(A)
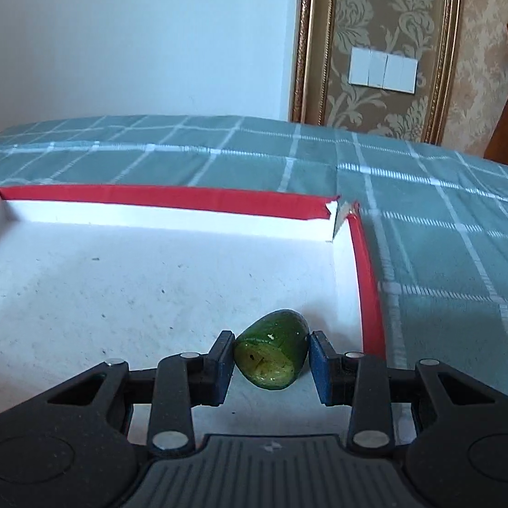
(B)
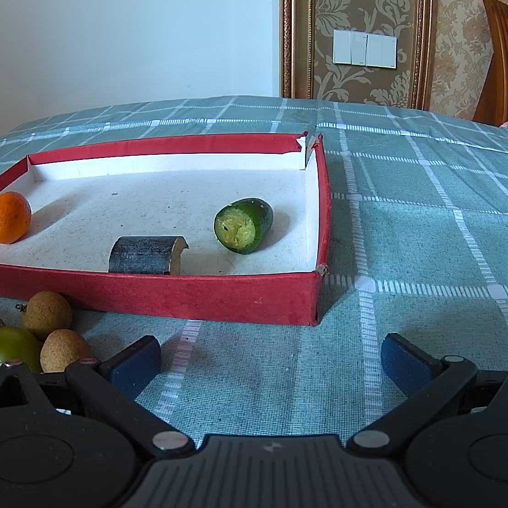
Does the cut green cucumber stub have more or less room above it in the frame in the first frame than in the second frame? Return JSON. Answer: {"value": "more"}
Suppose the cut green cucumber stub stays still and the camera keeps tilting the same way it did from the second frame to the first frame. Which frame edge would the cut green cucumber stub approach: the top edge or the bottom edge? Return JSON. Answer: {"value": "the bottom edge"}
